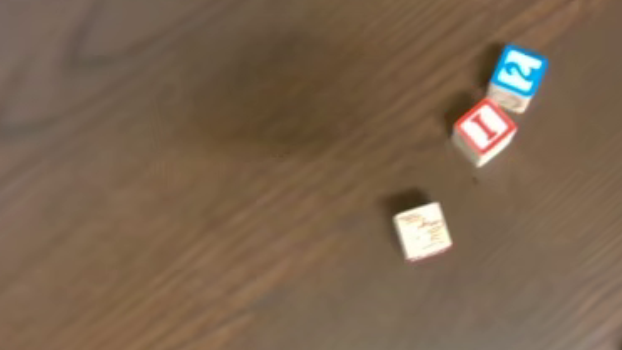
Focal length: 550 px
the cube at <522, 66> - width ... 31 mm
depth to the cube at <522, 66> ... 362 mm
